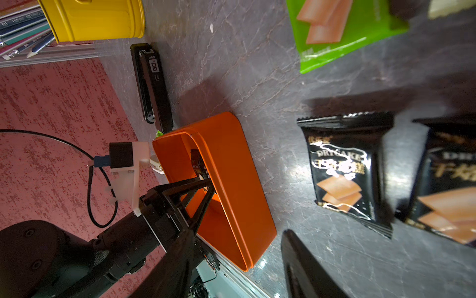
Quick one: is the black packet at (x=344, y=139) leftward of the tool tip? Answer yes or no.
No
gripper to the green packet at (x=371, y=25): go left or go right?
Right
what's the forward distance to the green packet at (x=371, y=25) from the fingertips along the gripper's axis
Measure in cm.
Around 3.4 cm
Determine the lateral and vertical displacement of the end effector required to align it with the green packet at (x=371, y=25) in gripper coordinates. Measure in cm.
Right 6.4 cm / up 10.0 cm
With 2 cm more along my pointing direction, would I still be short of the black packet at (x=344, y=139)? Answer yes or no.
Yes
